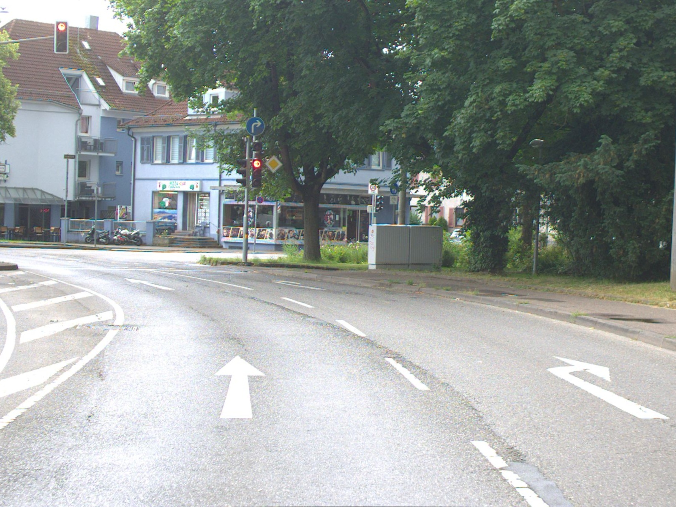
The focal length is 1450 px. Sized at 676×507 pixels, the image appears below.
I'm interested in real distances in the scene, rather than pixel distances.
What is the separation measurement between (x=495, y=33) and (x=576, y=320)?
364 inches

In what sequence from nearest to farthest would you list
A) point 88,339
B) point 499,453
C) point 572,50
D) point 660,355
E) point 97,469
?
point 97,469 → point 499,453 → point 660,355 → point 88,339 → point 572,50

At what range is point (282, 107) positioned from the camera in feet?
161

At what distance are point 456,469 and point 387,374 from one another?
533 cm

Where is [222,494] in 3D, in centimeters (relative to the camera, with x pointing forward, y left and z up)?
(803, 64, -133)

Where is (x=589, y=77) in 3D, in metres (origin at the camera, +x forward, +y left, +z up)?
(26.78, -4.66, 3.23)

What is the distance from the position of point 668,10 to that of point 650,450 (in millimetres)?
20159

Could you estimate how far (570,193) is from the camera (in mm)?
29062

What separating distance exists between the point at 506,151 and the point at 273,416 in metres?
19.7

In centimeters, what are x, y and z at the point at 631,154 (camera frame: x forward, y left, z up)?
(2746, -557, 186)

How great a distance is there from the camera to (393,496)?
26.5 feet

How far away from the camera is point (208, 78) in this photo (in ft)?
152

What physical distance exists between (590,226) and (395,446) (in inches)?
777

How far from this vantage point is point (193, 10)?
1468 inches

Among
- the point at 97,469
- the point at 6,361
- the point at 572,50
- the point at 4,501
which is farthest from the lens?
the point at 572,50

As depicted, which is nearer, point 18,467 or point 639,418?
point 18,467

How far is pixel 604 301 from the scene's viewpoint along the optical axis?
2516 centimetres

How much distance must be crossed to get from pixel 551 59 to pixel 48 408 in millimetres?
18030

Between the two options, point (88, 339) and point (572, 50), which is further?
point (572, 50)

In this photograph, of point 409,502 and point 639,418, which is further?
point 639,418

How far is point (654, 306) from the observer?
23666 millimetres

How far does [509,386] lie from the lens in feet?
43.8

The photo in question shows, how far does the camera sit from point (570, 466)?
9.16 m
